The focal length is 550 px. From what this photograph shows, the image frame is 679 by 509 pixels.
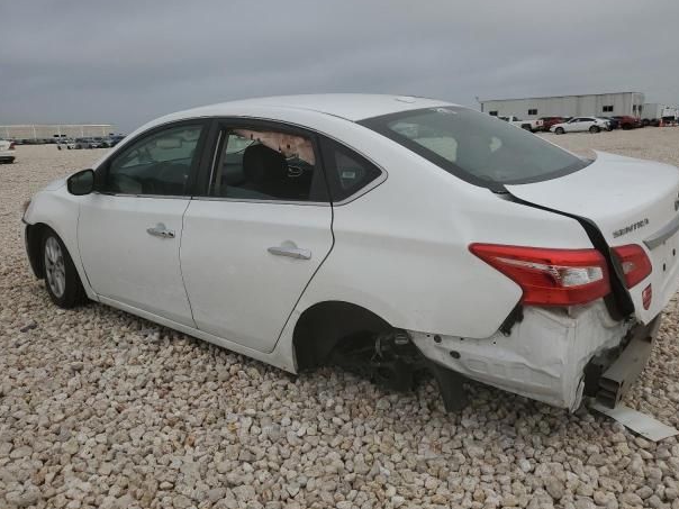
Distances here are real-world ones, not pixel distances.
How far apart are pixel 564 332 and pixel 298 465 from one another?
128 cm

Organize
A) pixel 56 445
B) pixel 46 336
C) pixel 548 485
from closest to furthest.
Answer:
pixel 548 485 → pixel 56 445 → pixel 46 336

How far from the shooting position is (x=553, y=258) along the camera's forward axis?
197 cm

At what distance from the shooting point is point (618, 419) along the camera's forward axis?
2.60m

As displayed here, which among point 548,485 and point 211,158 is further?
point 211,158

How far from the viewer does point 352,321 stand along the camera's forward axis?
2.61 meters

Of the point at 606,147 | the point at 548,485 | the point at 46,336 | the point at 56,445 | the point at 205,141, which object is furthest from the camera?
the point at 606,147

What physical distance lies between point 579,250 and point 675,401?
1369 millimetres

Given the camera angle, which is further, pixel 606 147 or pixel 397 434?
pixel 606 147

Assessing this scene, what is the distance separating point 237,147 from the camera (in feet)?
9.93

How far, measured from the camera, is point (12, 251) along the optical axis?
22.0 ft

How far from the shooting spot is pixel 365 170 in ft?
8.11

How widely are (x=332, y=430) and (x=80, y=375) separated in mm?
1649

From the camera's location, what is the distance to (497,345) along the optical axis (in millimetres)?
2154

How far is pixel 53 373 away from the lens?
11.1ft

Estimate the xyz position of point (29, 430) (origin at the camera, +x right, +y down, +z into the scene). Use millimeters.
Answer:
(-1560, 889, 2776)

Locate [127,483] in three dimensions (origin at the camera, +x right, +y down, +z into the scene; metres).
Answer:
(-0.91, 0.99, 2.38)

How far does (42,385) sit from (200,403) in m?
1.02

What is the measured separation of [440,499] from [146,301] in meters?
2.19

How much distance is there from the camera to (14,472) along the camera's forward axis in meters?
2.47

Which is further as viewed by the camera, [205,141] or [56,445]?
[205,141]

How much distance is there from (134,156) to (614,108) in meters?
60.7

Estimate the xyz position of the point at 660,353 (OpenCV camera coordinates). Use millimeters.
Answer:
(1888, 582, 3274)
